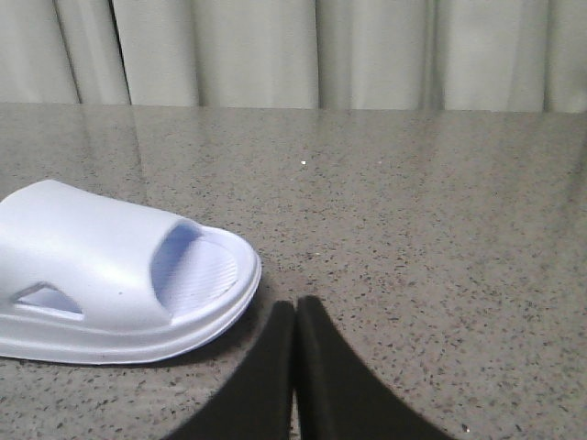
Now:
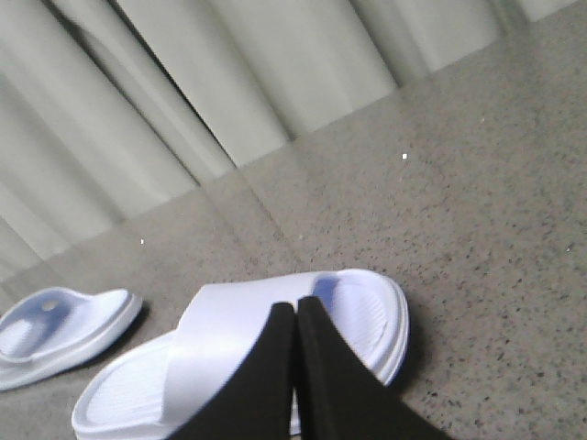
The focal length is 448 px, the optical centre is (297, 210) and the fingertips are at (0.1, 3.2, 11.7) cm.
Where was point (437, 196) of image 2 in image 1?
[319, 205]
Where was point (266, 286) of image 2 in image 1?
[121, 210]
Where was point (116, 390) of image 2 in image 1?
out of view
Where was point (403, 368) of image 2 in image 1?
[226, 334]
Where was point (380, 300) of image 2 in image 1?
[236, 264]
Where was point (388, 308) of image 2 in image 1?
[242, 271]
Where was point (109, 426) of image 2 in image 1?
out of view
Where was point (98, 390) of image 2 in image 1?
out of view
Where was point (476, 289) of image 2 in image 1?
[323, 289]
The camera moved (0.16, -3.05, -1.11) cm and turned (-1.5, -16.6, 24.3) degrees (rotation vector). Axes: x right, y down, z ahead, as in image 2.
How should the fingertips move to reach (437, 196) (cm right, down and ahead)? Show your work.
In image 1: (319, 205)
Lens distortion: small
Corrected for the turn = (319, 205) rotated by (1.5, 16.6, -24.3) degrees = (444, 155)
Parallax in y = 155 - 196 = -41 px
Pixels from centre = 155 - 210 = -55 px
Depth = (focal length * move down - pixels from centre * move ahead) / parallax = (448 * (-3.05) - (-55) * (-1.11)) / (-41) = (-1366.4 - 61.05) / (-41) = -1427.45 / (-41) = 34.8 cm
Right of the camera = (x - centre x) * depth / focal length = (437 - 297) * 34.8 / 448 = 10.9 cm
Down from the camera = (y - centre y) * depth / focal length = (196 - 210) * 34.8 / 448 = -1.1 cm
From the fingertips = (right, down, depth) - fingertips = (10.9, -1.1, 34.8) - (0.1, 3.2, 11.7) = (10.8, -4.3, 23.1) cm
Between the fingers? no
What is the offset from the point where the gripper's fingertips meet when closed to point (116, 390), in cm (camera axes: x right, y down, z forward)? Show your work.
In image 1: out of view, so can't triangulate
Depth ~ 31.3 cm
Right of the camera ~ -12.4 cm
Down from the camera ~ 12.4 cm
From the fingertips = (right, down, depth) - fingertips = (-12.4, 12.4, 31.3) - (0.1, 3.2, 11.7) = (-12.5, 9.2, 19.6) cm
Between the fingers? no
